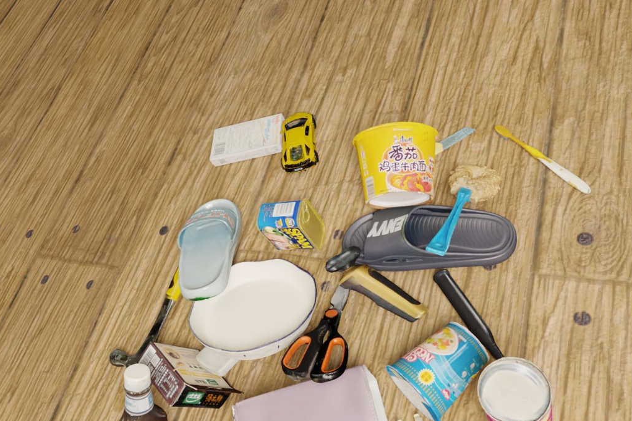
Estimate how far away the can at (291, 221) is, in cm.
96.0
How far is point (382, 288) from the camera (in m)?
0.827
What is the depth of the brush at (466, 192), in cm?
83.0
